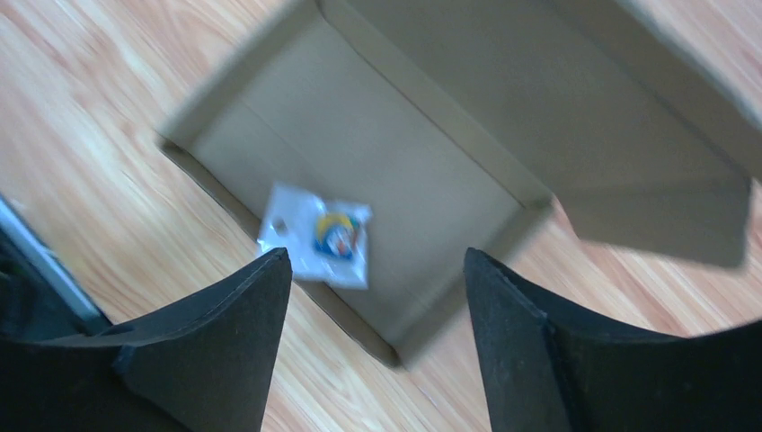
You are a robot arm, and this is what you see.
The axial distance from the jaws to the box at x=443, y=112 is 136 mm.
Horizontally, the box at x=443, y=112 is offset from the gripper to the right.
